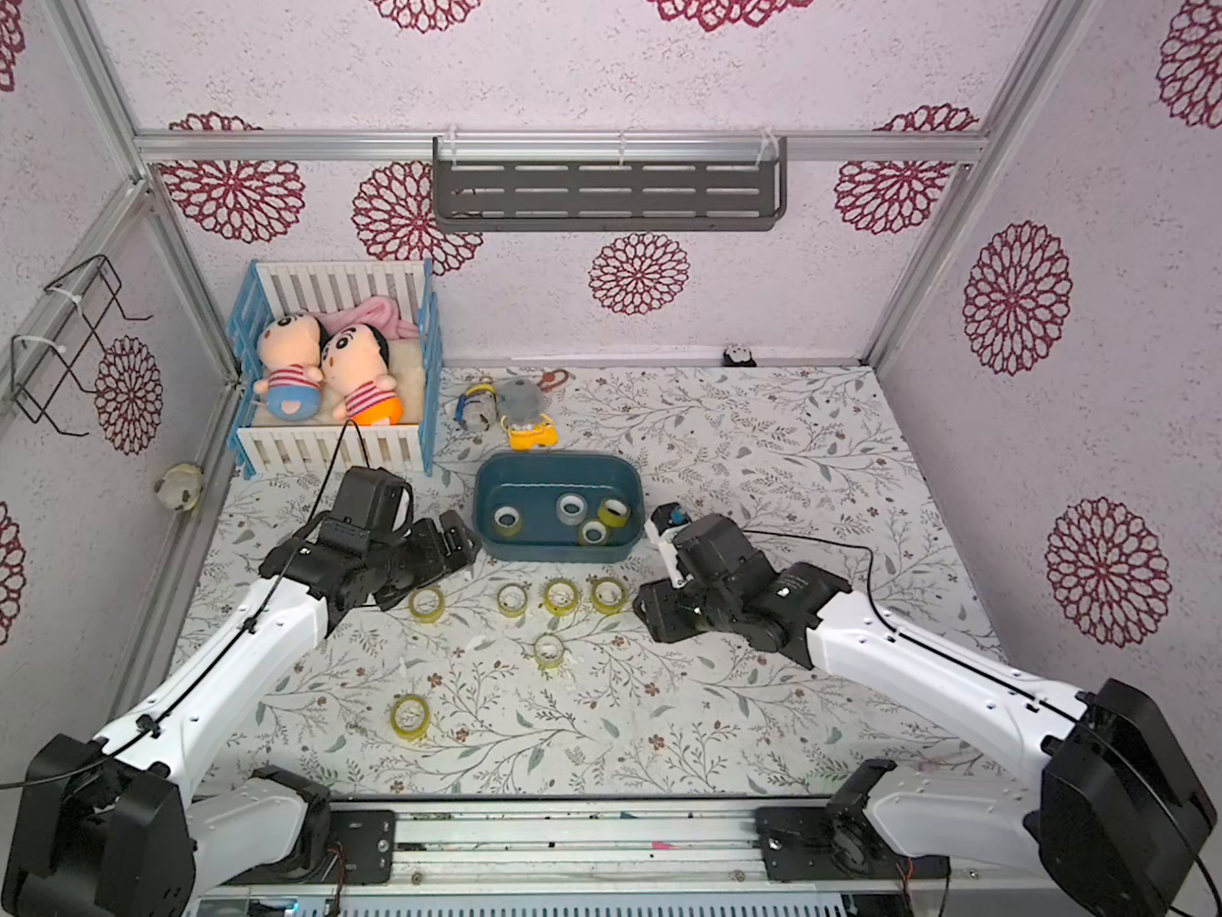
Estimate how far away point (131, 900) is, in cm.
39.5
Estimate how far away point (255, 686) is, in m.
0.506
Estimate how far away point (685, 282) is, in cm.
117.5
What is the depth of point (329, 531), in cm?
64.7
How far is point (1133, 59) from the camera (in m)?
0.755
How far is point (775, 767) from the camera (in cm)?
81.5
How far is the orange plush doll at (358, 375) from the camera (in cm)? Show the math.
Edges: (345, 325), (371, 425)
Physical span ≈ 15.7 cm
Apparent span = √((371 − 345)² + (425 − 325)²) = 103 px
Focal length ≈ 680 px
Depth = focal length × physical span / apparent span = 680 × 15.7 / 103 = 103.7 cm
